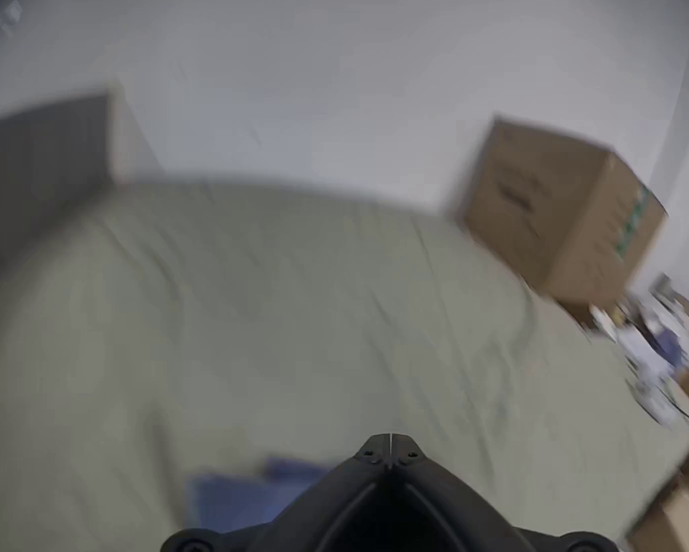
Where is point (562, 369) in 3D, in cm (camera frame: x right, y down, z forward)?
(43.1, 17.6, 42.9)

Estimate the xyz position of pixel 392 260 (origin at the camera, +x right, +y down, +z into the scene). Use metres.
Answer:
(0.109, -0.037, 0.649)

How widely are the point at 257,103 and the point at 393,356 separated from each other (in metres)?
0.974

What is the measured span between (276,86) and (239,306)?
0.855 meters

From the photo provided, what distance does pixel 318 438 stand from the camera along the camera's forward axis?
0.261 metres

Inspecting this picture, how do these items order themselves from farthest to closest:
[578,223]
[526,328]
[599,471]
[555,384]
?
[578,223] > [526,328] > [555,384] > [599,471]

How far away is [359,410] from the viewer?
29.9cm

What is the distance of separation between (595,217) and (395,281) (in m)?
0.622

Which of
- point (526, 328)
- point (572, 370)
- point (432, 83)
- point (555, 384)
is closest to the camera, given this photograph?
point (555, 384)

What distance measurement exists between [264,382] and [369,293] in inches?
10.21

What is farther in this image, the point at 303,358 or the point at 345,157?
the point at 345,157

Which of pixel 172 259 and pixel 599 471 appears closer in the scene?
pixel 599 471

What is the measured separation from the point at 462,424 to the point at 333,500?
12.13 inches

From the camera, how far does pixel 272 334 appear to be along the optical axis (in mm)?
376

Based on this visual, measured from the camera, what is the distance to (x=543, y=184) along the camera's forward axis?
74.5 cm

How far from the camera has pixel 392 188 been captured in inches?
44.62

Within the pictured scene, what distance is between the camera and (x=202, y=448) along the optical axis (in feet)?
0.738

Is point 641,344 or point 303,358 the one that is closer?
point 303,358

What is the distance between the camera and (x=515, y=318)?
55.3cm

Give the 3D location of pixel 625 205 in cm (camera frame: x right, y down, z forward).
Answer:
(82.3, -25.4, 55.8)

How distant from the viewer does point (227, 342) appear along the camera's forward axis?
13.69 inches

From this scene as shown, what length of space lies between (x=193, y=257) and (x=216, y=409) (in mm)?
319

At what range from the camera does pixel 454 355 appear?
16.10 inches
